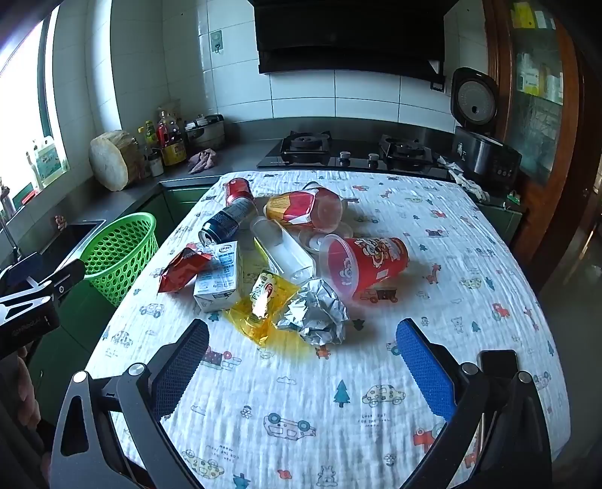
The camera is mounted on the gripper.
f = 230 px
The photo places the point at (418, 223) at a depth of 0.450 metres.
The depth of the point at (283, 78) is 0.912 metres.
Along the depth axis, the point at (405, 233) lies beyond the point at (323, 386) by 0.198 metres.
